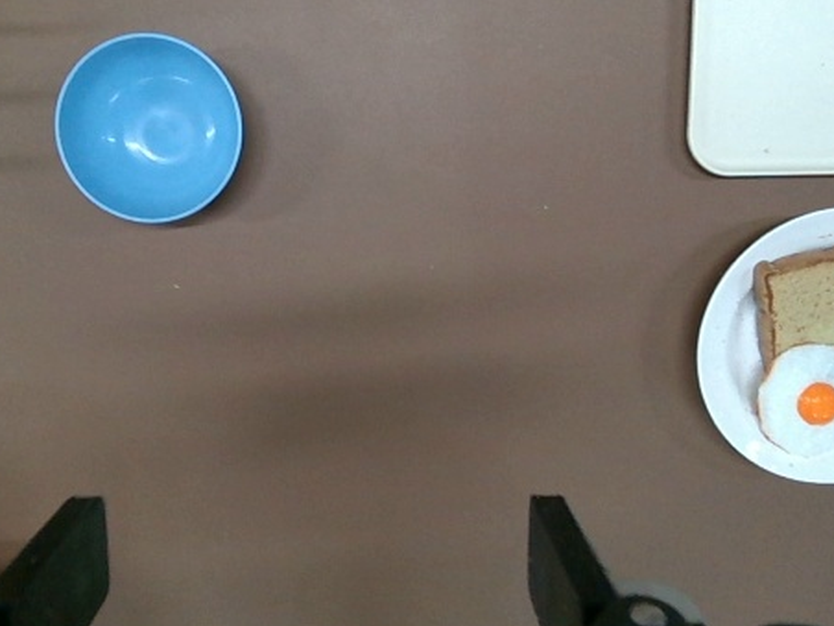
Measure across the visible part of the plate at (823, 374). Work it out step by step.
Actual size ≈ 22.0 cm
Endpoints: (823, 211), (823, 482)
Size in pixels = 482 − 211 = 271 px
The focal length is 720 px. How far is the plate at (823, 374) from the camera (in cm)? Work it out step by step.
Depth = focal length × actual size / size in pixels = 720 × 22.0 / 271 = 58.5 cm
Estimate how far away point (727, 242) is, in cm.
57.2
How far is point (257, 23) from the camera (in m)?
0.551
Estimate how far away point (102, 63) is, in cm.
51.1
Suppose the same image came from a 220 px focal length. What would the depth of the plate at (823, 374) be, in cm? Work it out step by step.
Depth = focal length × actual size / size in pixels = 220 × 22.0 / 271 = 17.9 cm
